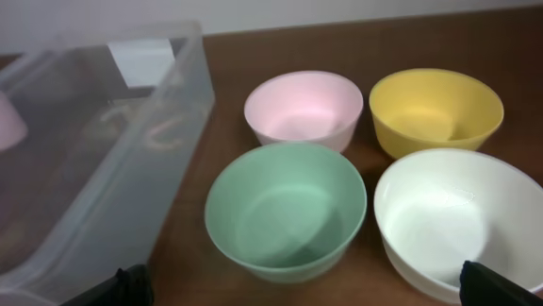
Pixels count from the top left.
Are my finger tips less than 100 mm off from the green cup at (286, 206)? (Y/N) N
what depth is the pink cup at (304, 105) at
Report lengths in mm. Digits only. 368
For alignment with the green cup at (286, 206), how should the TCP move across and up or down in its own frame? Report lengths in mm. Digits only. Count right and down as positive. (-13, 75)
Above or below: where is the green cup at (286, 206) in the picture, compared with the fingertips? above
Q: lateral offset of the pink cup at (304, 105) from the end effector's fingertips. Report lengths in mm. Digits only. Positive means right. 5
